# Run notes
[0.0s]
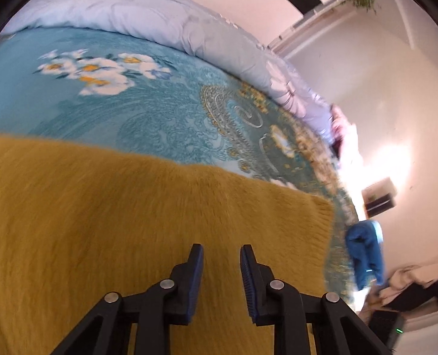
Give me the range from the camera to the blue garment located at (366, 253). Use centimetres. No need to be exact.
Roughly 33 cm
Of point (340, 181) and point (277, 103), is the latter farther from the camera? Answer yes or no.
No
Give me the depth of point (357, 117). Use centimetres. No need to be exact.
Roughly 172 cm
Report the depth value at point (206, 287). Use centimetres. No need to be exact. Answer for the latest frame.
Roughly 12 cm
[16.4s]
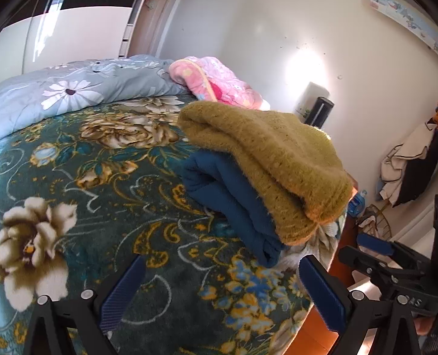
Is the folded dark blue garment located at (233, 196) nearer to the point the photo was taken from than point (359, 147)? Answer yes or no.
Yes
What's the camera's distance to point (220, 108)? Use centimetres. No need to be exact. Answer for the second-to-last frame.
Roughly 30 cm
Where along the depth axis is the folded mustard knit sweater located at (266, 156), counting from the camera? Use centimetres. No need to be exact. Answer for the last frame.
Roughly 16 cm
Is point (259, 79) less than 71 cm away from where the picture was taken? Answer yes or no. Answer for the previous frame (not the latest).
Yes
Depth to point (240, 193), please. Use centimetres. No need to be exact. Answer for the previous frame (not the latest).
Roughly 18 cm
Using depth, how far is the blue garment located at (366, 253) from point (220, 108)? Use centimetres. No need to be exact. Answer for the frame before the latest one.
Roughly 48 cm
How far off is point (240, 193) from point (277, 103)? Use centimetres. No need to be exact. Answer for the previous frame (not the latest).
Roughly 44 cm
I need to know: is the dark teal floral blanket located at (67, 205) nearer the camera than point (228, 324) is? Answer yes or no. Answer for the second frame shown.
No
